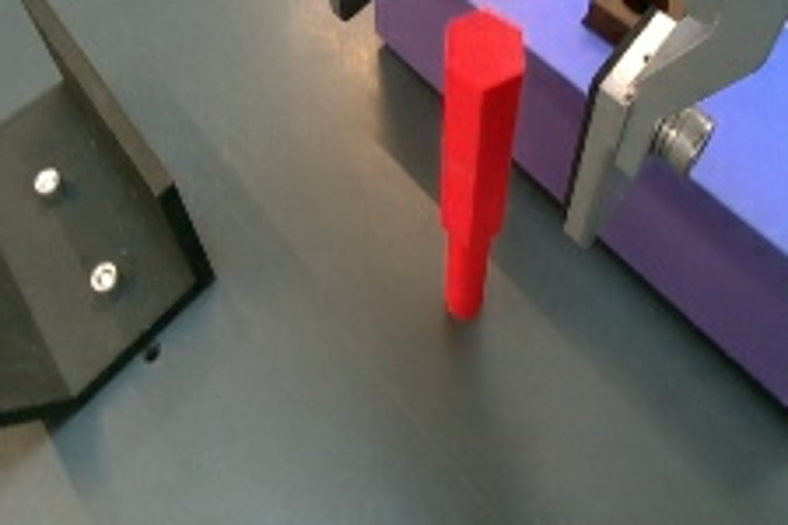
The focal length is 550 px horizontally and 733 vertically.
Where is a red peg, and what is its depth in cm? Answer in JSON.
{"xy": [485, 54], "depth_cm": 13.7}
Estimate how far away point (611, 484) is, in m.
0.187
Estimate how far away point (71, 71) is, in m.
0.205
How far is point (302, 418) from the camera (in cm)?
19.6
